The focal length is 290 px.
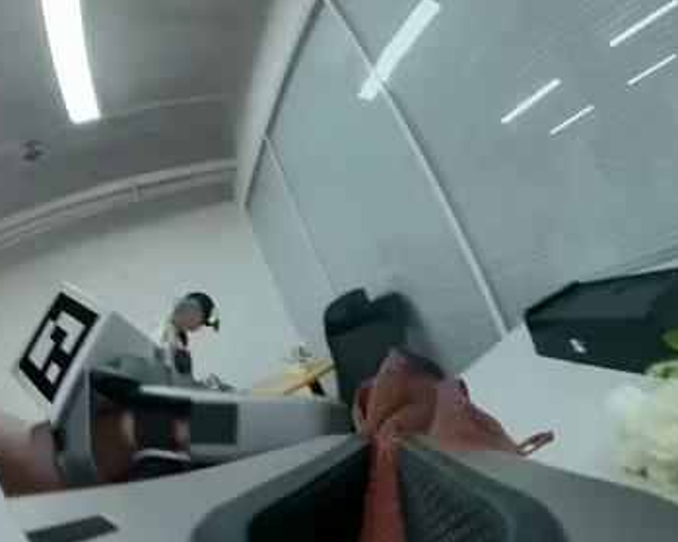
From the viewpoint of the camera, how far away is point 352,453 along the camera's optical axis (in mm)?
94

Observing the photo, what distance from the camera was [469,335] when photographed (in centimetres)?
105.9

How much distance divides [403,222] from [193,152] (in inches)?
103.71

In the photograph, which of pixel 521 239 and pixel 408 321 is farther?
pixel 408 321

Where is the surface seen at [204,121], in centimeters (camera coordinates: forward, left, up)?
(291.5, 145.1, 158.8)

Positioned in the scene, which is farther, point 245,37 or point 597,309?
point 245,37

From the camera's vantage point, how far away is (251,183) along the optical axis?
266.8 cm

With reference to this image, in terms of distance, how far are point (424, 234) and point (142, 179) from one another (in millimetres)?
2614

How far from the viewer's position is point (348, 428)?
0.444 feet

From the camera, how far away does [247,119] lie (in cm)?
233.1

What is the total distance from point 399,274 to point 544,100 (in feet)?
2.951

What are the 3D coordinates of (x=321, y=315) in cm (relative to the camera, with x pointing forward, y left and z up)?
(219.9, 13.5, -33.4)

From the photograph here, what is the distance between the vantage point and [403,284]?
1313mm

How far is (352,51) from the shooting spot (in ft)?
3.735

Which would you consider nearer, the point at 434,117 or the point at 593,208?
the point at 593,208

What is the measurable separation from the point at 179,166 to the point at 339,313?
2.322 meters

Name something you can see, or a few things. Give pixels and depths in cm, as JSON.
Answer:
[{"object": "cloth", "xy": [385, 527], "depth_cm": 8.7}]

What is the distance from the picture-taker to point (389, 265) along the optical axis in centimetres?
135.5
